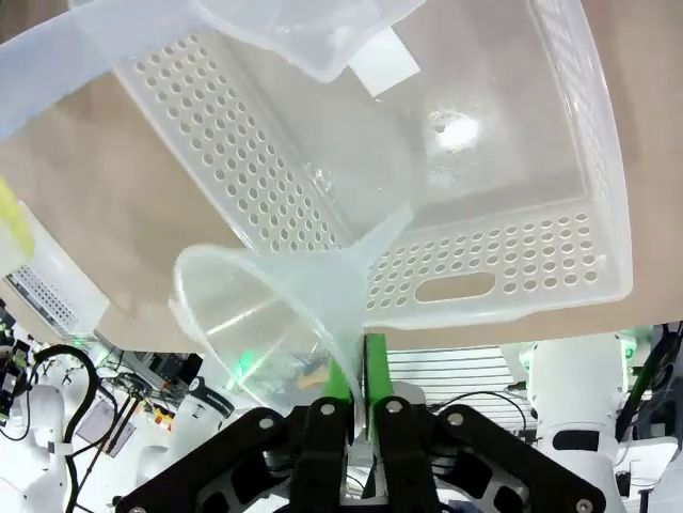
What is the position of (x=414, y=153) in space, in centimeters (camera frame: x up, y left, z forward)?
(7.1, -4.6, 24.5)

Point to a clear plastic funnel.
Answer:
(267, 309)

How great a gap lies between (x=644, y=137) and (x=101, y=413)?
112.32 inches

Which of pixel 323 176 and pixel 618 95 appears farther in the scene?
pixel 323 176

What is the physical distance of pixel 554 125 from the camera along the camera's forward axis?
19.6cm

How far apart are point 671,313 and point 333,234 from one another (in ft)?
0.99

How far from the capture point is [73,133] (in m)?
0.34

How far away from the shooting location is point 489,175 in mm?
237

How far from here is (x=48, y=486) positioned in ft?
1.74

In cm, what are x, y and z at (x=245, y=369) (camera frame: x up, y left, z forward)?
(-4.6, 4.3, 15.9)

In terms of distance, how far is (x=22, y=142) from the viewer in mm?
391

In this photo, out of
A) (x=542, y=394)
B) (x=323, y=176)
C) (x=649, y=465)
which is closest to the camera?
(x=323, y=176)

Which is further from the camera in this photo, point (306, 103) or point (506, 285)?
point (306, 103)

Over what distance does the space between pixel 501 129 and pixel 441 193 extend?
0.211 feet

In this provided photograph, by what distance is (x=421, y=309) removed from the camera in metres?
0.24

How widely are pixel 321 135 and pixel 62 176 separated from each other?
39.5cm

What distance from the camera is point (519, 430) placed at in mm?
745

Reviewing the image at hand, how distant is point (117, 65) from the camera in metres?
0.17
